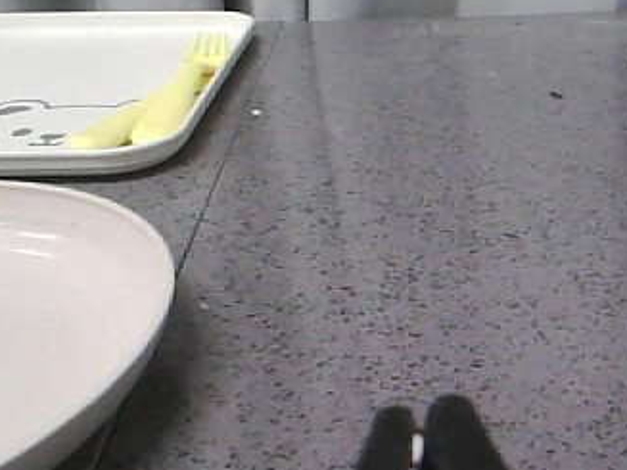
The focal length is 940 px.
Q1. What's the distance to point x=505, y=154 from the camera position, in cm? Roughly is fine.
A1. 43 cm.

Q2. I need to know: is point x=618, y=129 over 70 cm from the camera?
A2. Nope.

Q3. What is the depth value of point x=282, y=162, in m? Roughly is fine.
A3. 0.44 m.

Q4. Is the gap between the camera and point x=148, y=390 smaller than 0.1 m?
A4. Nope.

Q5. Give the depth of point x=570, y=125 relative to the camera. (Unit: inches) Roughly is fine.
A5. 18 in.

